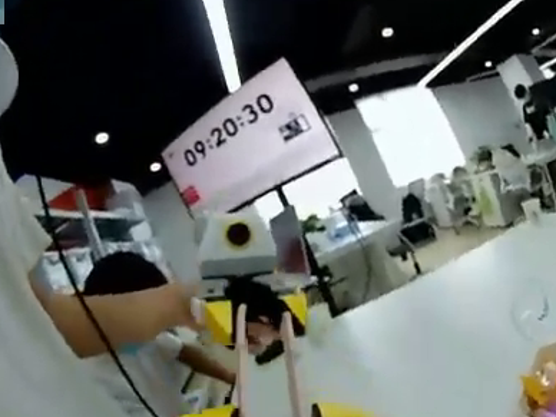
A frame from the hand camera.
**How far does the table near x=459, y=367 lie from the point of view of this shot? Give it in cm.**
36.1 centimetres

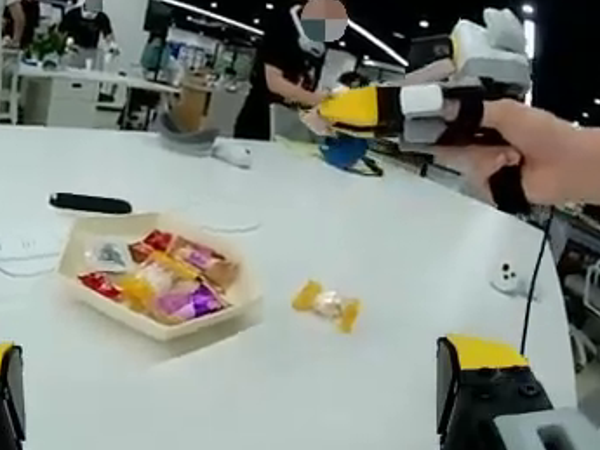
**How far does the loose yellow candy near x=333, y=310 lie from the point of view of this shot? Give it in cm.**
41.1 centimetres

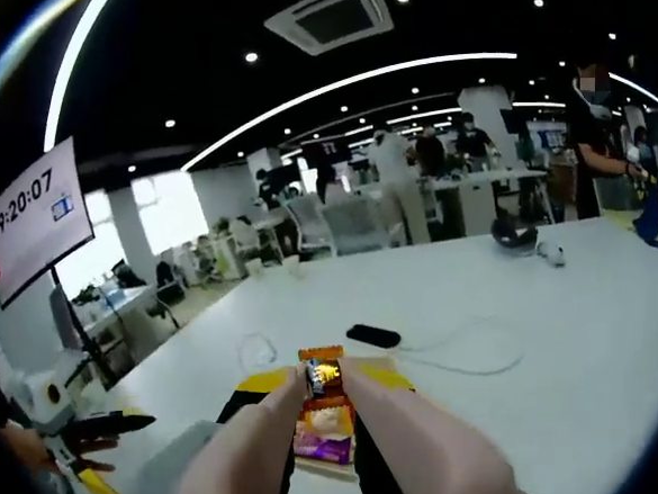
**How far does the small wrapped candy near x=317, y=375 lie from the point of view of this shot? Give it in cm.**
10.5 centimetres

